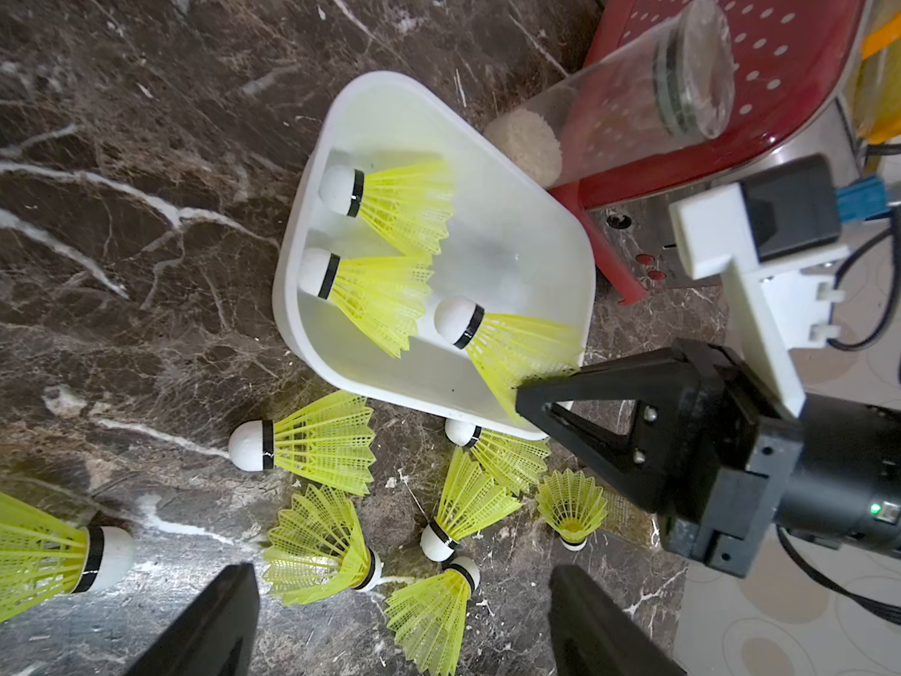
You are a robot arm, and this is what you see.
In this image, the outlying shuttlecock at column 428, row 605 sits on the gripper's right.
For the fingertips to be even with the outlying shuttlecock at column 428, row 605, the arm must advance 4.9 in.
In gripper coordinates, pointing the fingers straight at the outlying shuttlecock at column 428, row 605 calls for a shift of 0.8 in to the right and 7.9 in down.
